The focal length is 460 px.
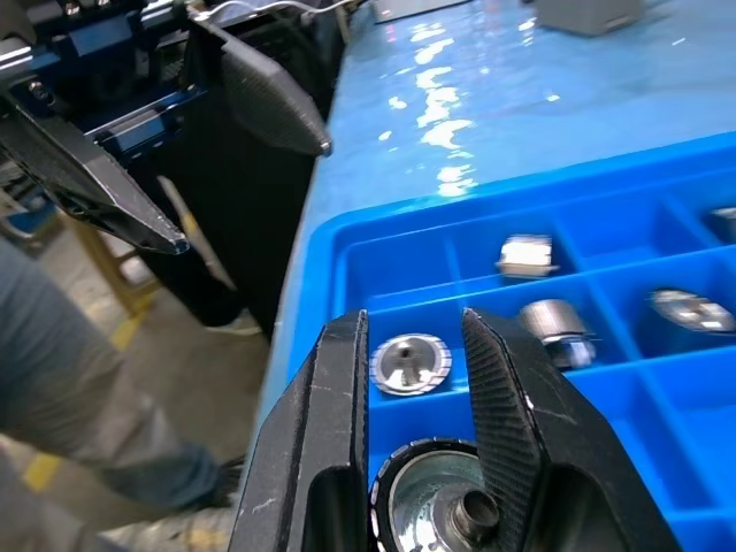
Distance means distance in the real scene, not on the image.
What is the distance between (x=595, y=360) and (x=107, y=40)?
20.8cm

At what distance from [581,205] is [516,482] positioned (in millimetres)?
186

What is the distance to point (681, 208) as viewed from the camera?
0.208m

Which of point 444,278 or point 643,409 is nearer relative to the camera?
point 643,409

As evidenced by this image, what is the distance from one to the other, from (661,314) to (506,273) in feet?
0.208

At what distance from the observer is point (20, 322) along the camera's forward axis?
50.6 cm

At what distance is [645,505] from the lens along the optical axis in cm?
5.7

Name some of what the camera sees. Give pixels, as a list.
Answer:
- metal roller (435, 506)

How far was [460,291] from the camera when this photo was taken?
0.205 m

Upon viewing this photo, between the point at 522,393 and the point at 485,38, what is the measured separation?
656 mm

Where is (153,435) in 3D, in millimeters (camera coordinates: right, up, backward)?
(-341, -264, -740)

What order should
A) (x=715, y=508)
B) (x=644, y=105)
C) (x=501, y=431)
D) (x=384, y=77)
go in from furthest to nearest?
(x=384, y=77), (x=644, y=105), (x=715, y=508), (x=501, y=431)

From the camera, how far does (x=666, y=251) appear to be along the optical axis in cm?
21.3

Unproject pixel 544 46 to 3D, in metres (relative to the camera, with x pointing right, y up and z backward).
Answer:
(0.218, 0.270, -0.529)

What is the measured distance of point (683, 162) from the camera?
208 mm

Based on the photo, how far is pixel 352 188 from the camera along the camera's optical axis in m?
0.376

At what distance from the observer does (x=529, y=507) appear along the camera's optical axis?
6.4 centimetres

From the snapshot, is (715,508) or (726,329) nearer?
(715,508)
